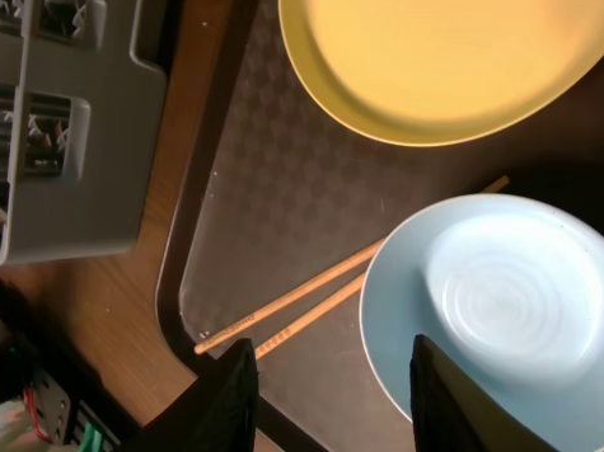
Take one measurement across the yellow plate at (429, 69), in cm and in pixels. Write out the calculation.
True size ≈ 15.2 cm
Edges: (295, 70), (588, 70)
Size in pixels = 588 - 295 = 293 px
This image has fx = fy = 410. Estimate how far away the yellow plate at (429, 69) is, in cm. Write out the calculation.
Depth = focal length · true size / size in pixels = 410 · 15.2 / 293 = 21.3 cm
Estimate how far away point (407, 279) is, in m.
0.220
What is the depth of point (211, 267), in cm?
32.2
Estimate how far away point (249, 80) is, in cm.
28.7
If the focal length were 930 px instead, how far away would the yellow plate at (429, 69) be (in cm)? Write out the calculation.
Depth = focal length · true size / size in pixels = 930 · 15.2 / 293 = 48.2 cm
